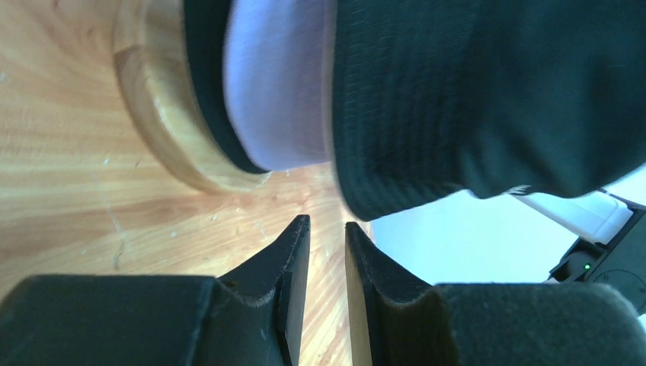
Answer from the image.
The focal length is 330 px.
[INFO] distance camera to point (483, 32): 4.6 inches
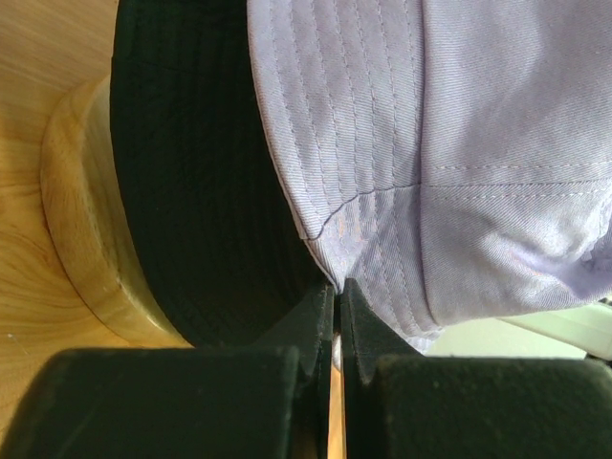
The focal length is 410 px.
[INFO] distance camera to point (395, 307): 5.7 inches
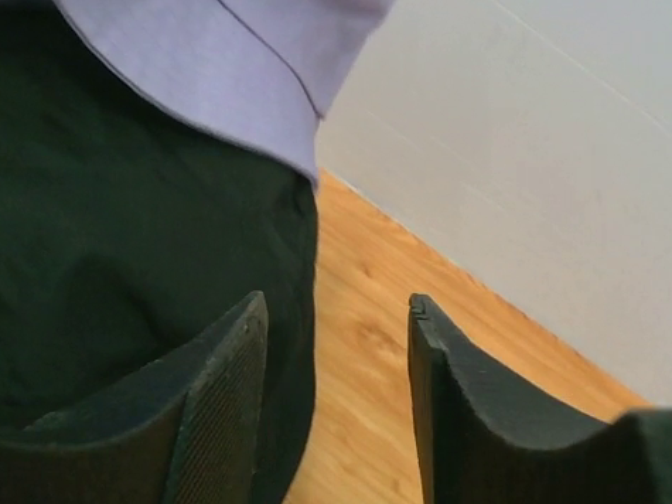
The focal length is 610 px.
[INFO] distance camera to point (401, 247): 24.0 inches
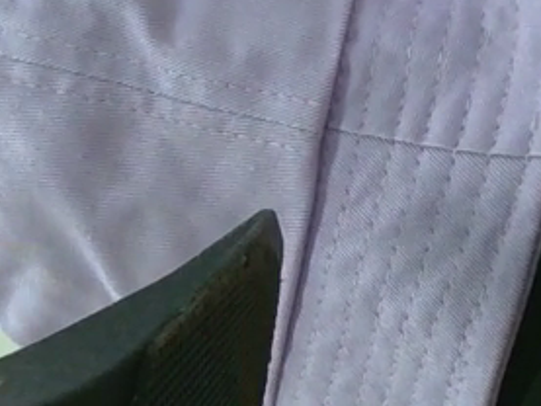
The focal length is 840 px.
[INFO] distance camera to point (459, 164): 6.2 inches
